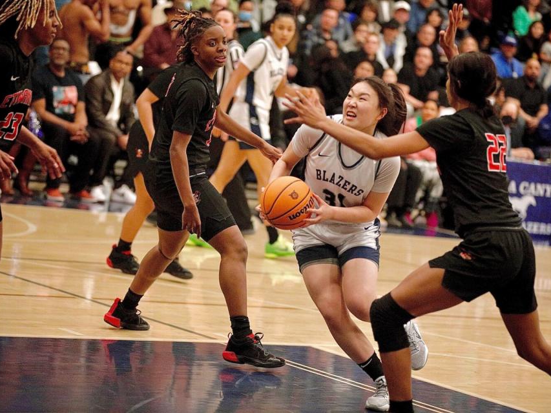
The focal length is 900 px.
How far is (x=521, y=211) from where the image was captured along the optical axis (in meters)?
14.3

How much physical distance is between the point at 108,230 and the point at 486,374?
5.51 metres

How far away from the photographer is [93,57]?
13.7 meters

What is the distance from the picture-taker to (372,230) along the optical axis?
198 inches

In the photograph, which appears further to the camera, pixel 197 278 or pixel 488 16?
pixel 488 16

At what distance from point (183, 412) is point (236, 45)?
6.27 m

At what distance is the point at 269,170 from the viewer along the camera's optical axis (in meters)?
9.43

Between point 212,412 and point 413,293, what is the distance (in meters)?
1.08

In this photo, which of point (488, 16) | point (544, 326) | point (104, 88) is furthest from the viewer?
point (488, 16)

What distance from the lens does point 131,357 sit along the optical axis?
504 centimetres

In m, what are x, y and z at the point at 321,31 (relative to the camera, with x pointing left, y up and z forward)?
(-0.79, 3.02, 15.53)

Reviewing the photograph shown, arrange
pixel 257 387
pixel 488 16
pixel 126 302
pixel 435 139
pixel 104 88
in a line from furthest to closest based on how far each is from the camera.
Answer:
pixel 488 16, pixel 104 88, pixel 126 302, pixel 257 387, pixel 435 139

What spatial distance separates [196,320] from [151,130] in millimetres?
1613

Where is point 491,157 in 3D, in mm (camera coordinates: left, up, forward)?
(-986, 223, 4099)

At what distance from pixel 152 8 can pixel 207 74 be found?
1074 cm

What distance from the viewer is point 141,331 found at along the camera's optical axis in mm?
5791

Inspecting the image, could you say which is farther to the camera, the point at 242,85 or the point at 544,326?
the point at 242,85

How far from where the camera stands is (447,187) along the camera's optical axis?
419cm

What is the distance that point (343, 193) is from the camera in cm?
499

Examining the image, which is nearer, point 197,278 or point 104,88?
point 197,278

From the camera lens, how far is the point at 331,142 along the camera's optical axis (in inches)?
198

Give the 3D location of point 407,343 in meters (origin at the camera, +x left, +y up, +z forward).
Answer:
(-0.60, -0.63, 4.12)

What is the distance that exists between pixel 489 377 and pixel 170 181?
91.4 inches
